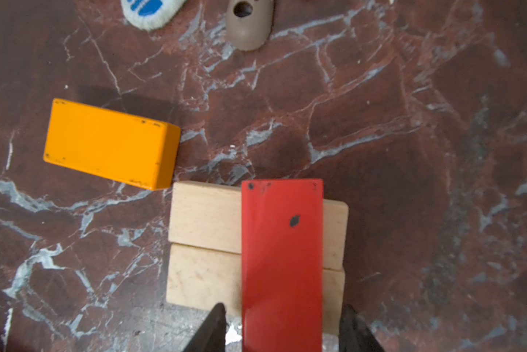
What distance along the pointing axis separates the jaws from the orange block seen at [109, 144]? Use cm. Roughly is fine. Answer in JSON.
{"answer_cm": 5}
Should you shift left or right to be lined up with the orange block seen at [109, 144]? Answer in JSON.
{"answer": "left"}
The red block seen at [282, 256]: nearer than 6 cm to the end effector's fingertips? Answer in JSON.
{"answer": true}
